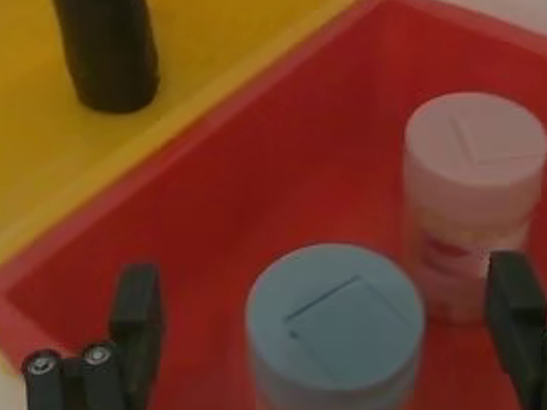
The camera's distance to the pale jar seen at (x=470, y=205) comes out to 26.9 cm.
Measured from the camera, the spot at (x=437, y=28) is 35.5 cm away.
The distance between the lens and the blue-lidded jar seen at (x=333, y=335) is 22.3 cm.
